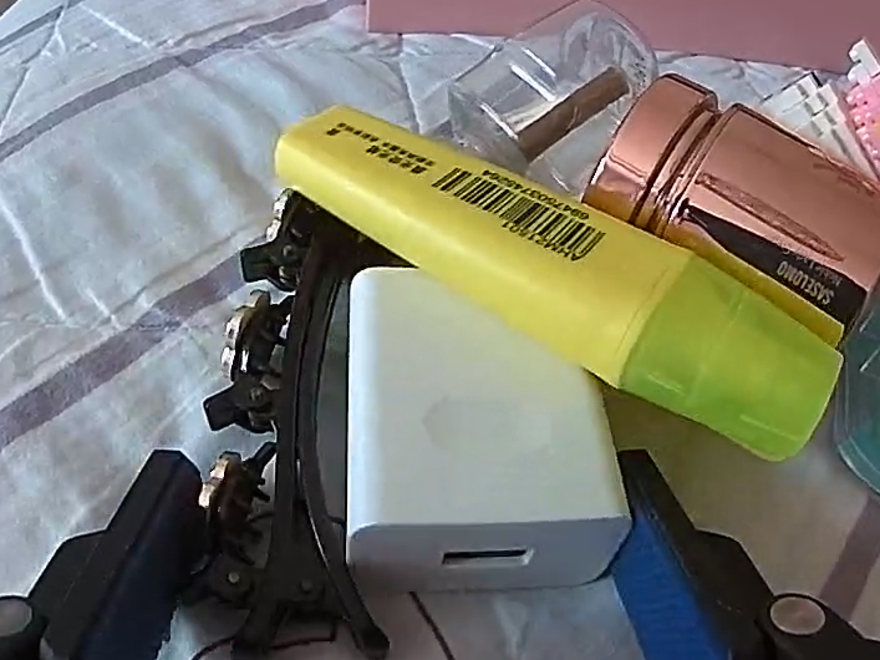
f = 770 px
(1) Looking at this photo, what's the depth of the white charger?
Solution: 3.9 inches
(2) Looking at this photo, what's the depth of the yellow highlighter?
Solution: 3.8 inches
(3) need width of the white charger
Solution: 1.4 inches
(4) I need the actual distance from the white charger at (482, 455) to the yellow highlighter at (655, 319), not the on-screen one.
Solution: 1.1 inches
